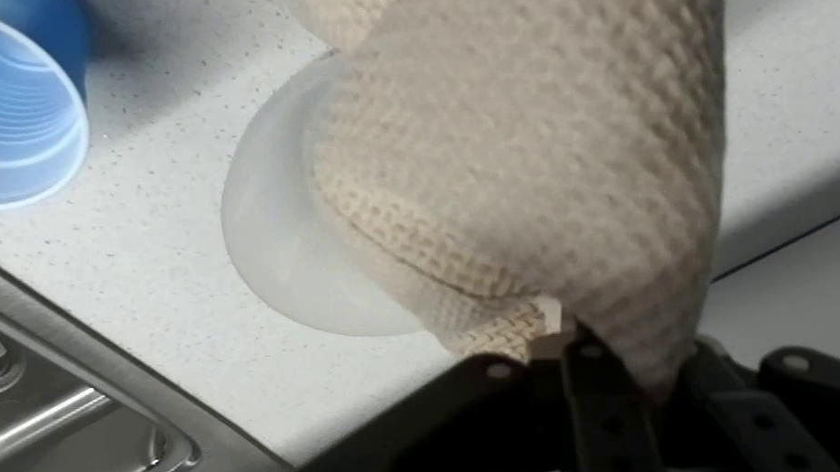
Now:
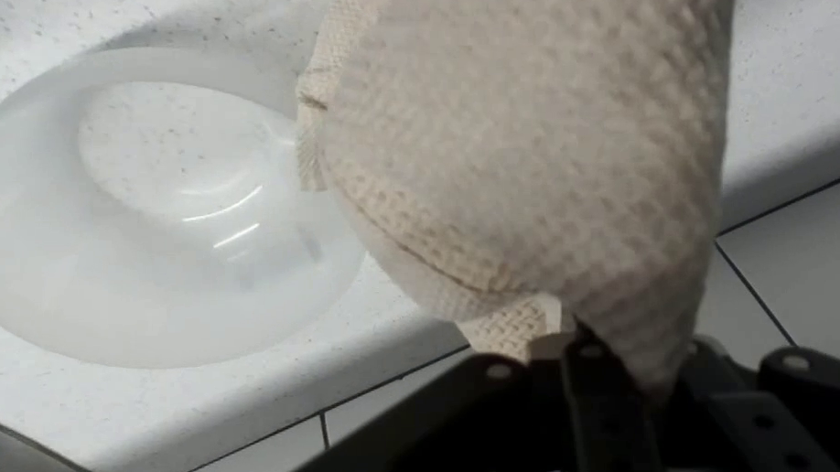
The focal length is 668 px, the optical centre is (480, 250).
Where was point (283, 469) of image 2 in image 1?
hidden
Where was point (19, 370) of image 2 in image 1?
[234, 356]
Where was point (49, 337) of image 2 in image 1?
[287, 308]
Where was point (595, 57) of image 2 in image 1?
moved
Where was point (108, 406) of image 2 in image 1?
[301, 392]
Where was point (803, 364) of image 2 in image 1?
on the gripper
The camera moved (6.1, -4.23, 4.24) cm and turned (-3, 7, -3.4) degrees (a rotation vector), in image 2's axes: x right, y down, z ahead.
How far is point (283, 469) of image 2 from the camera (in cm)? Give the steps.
Match in image 1: hidden, so can't triangulate
Depth by eye ≈ 62.1 cm
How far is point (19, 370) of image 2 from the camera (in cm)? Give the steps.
Match in image 1: (234, 356)
Lens distortion: small
Without the rotation = (234, 356) rotated by (3, -7, 3.4) degrees = (133, 307)
Disparity in x = 133 - 19 = 114 px
Pixels from centre = 133 - 480 = -347 px
Depth = (focal length · move right - pixels from centre · move ahead) / disparity = (668 · 6.1 - (-347) · 4.24) / 114 = (4074.8 - (-1471.28)) / 114 = 5546.08 / 114 = 48.6 cm
